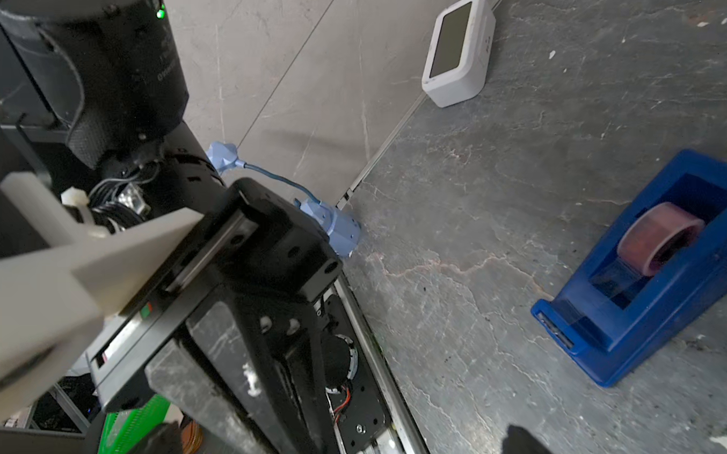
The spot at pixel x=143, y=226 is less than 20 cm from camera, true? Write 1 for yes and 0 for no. 1
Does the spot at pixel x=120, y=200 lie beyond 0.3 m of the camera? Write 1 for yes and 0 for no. 0
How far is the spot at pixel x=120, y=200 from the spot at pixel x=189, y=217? The 3D distance between the spot at pixel x=120, y=200 and the spot at pixel x=189, y=217 comes to 5.4 cm.
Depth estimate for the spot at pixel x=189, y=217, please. The distance between the lens and the spot at pixel x=189, y=217 is 13.9 cm.
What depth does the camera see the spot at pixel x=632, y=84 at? The spot at pixel x=632, y=84 has a depth from the camera of 36.6 cm.
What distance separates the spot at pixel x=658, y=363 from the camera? Looking through the camera, the spot at pixel x=658, y=363 is about 27.2 cm away.
